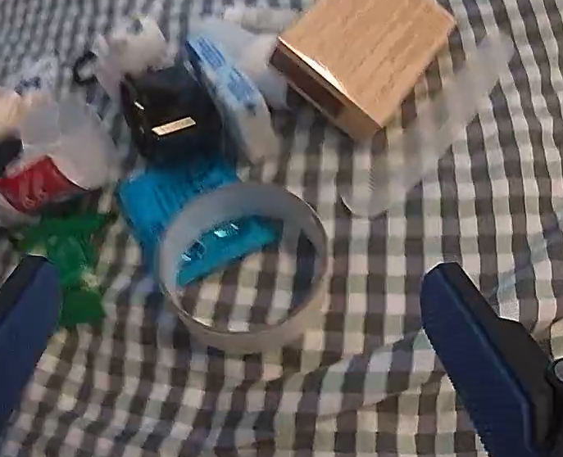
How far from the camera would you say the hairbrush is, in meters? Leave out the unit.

not found

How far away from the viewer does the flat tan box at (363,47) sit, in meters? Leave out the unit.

0.259

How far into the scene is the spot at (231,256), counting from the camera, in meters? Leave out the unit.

0.258

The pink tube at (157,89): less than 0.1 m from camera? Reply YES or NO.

not in the image

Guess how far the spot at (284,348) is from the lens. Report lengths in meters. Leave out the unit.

0.235

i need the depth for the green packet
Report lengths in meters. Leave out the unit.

0.267

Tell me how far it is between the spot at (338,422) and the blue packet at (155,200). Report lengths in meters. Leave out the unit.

0.161

